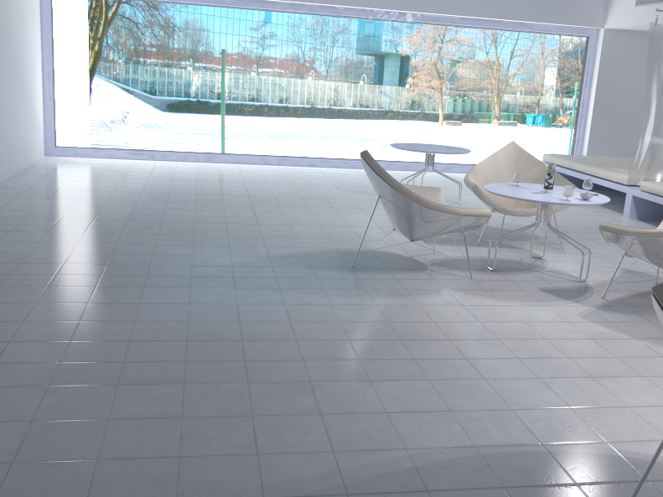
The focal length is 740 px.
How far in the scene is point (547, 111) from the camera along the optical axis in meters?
11.7

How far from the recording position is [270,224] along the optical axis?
599cm

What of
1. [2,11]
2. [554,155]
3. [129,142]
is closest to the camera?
[2,11]

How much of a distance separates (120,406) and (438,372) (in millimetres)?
1317

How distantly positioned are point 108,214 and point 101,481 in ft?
13.1

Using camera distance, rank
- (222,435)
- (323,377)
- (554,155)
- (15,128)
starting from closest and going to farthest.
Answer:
1. (222,435)
2. (323,377)
3. (15,128)
4. (554,155)

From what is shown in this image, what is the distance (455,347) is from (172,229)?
2814mm

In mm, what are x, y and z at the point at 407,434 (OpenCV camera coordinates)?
(270, 658, 2620)

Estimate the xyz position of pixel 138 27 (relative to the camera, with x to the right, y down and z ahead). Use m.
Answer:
(-2.68, -3.08, 10.43)

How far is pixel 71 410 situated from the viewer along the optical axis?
2.66m

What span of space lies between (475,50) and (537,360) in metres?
8.73

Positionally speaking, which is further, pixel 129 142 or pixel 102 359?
pixel 129 142

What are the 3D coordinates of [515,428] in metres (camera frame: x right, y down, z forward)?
(0.67, 0.66, 2.71)

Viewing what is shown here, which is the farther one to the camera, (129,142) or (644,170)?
(129,142)

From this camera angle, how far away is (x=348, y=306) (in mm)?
4014

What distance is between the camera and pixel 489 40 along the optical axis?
1127 centimetres

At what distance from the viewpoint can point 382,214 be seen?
22.0ft

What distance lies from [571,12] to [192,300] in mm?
7558

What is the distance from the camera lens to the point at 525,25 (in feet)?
31.6

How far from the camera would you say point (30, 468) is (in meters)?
2.27

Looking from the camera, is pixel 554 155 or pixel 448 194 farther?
pixel 554 155

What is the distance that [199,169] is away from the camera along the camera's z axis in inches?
345

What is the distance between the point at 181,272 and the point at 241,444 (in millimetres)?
2124
